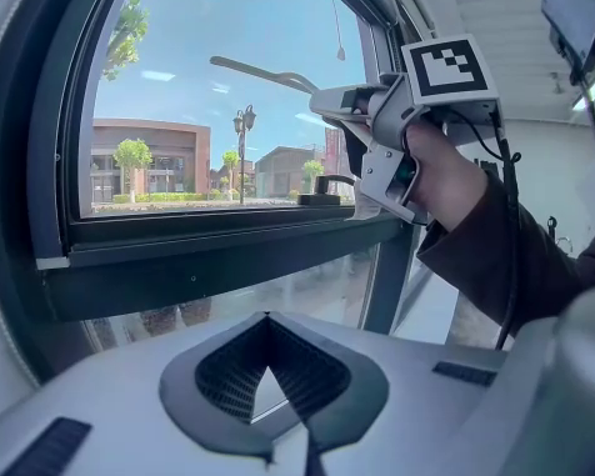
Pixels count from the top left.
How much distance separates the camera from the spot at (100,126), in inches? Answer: 5.2 in
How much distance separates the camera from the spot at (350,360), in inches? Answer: 2.6 in
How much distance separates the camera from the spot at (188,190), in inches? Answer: 9.3 in
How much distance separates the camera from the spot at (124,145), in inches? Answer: 6.3 in
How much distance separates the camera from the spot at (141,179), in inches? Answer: 7.4 in
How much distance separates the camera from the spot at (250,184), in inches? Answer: 12.1 in
